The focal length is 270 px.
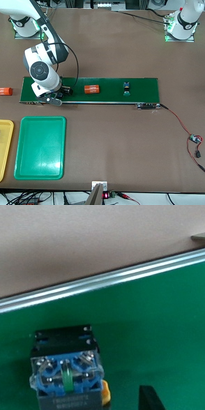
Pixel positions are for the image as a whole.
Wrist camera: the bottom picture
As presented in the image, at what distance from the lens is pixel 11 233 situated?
0.652 ft

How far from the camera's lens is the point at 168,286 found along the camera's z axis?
0.504ft

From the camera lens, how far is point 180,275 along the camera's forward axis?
0.152m

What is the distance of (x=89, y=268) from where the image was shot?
0.707 feet

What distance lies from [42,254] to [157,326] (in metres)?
0.106

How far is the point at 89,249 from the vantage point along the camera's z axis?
0.690ft

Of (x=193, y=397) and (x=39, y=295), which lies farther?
(x=193, y=397)

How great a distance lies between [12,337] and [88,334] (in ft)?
0.142

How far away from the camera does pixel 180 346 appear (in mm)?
167

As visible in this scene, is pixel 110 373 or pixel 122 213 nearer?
pixel 110 373

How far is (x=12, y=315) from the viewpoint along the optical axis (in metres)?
0.148

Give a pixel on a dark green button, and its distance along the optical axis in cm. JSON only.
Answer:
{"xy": [67, 387], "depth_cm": 13.2}

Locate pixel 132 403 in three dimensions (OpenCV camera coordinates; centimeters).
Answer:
(1.9, 6.0, 17.5)

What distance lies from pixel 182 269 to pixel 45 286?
0.362ft

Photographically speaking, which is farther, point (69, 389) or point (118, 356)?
point (118, 356)

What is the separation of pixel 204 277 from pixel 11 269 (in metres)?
0.139

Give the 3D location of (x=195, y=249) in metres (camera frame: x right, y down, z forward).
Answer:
(0.074, -0.047, 0.219)

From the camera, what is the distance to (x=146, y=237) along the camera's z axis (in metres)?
0.213
